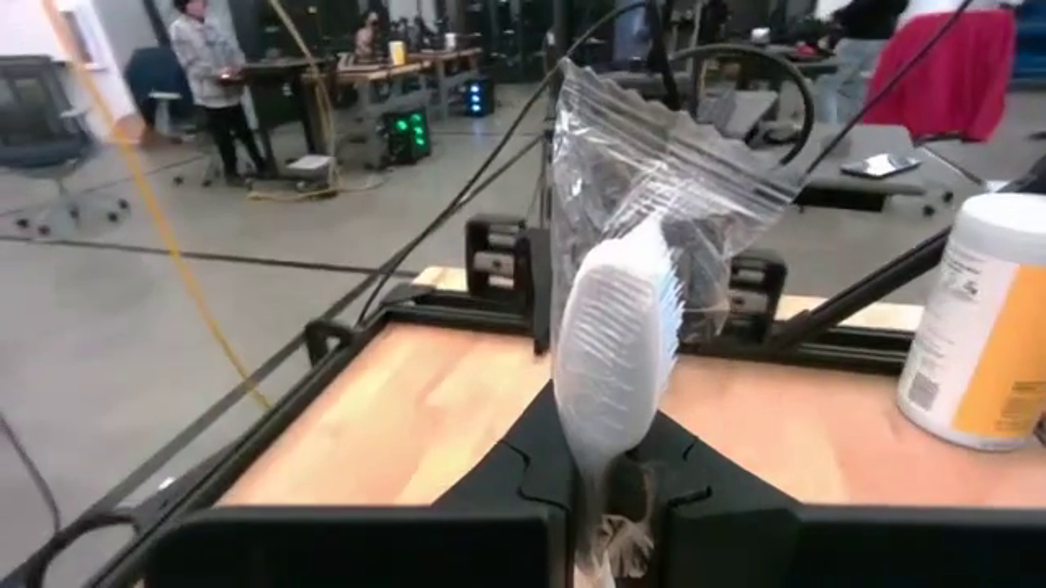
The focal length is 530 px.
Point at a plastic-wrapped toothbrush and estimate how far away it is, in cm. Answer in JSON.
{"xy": [623, 316], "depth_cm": 7.3}
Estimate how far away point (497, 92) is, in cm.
599.8
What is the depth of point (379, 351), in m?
0.672
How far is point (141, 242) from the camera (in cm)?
346.3
